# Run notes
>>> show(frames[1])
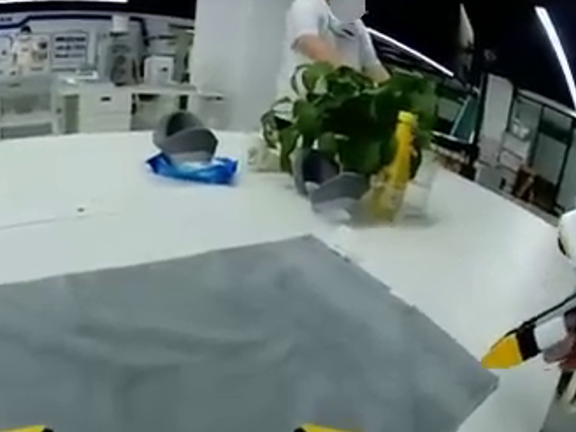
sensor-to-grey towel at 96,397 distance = 21 cm
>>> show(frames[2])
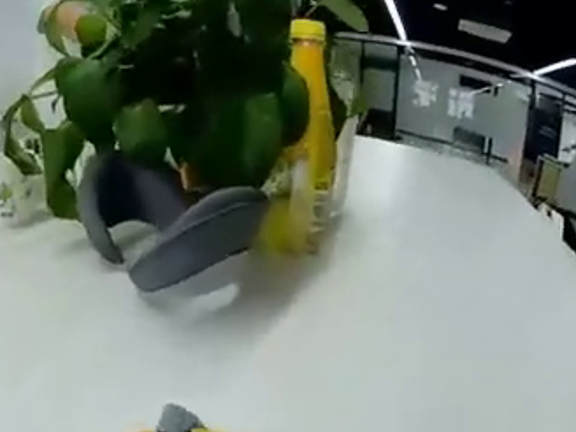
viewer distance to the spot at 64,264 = 28 cm
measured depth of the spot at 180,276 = 22 cm
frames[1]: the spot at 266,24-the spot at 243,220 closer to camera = the spot at 243,220
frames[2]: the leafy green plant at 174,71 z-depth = 27 cm
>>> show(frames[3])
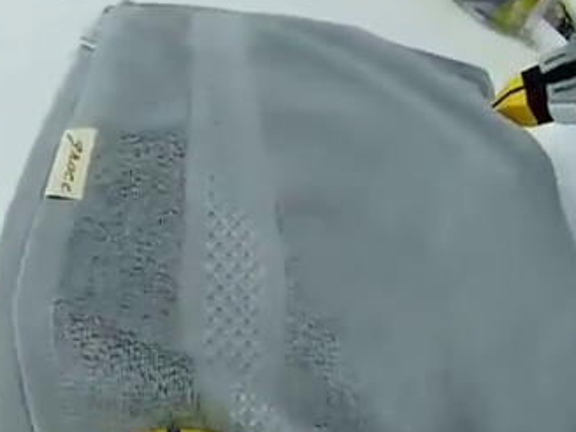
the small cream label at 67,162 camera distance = 15 cm
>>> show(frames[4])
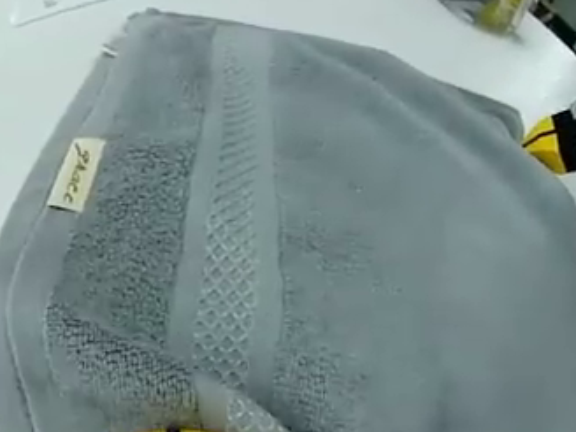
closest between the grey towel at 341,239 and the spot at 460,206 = the grey towel at 341,239
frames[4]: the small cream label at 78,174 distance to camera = 14 cm
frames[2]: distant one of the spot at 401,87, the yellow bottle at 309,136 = the spot at 401,87
